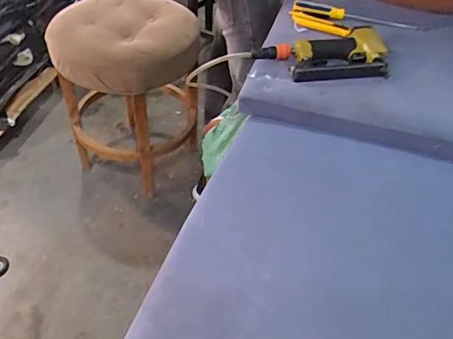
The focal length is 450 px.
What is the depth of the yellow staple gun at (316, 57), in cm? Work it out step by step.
Endpoints: (251, 57), (386, 47)
Actual span: about 25.2 cm
Apparent span = sqrt((386 - 251)^2 + (57 - 47)^2) = 135 px
Depth = focal length * actual span / apparent span = 450 * 25.2 / 135 = 84.0 cm
